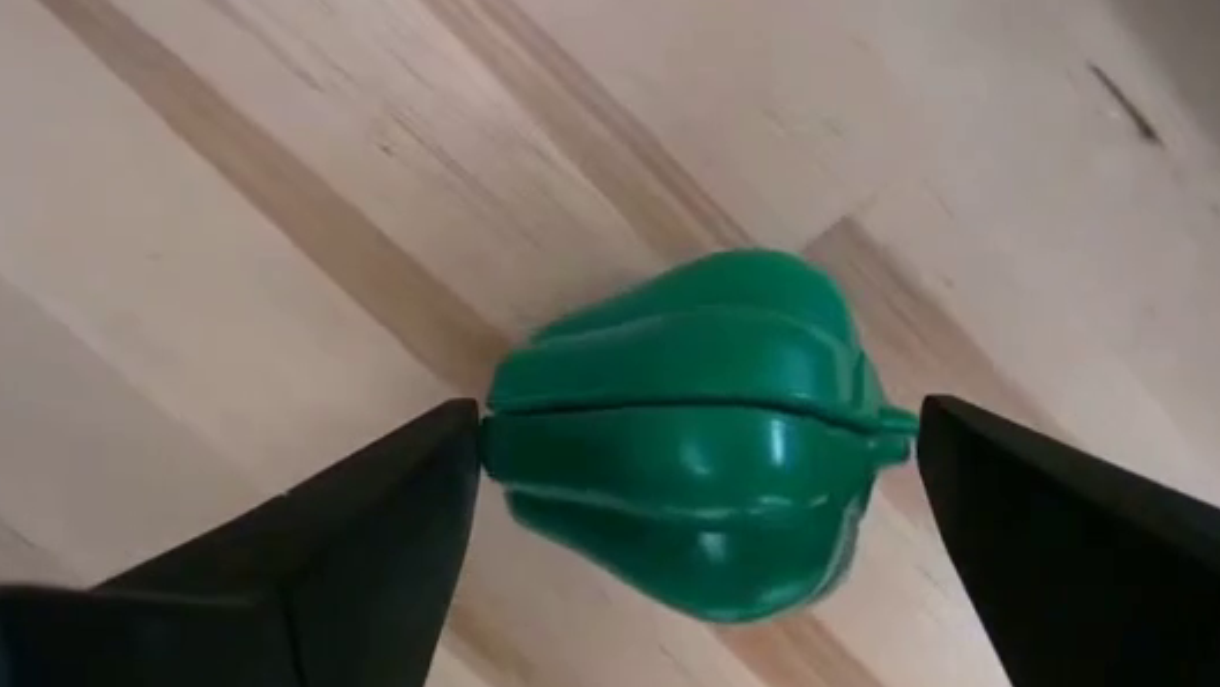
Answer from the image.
Find the true width of the green pepper. 4.9 centimetres.
In this picture, how far from the camera is the green pepper? 8.8 centimetres.
